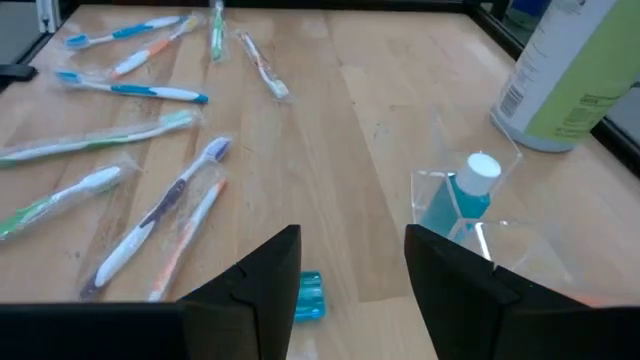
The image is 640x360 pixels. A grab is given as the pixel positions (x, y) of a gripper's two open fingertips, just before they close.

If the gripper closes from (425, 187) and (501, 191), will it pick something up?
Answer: Yes

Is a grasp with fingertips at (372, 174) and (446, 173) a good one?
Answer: No

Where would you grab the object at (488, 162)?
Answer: [[454, 165], [479, 227]]

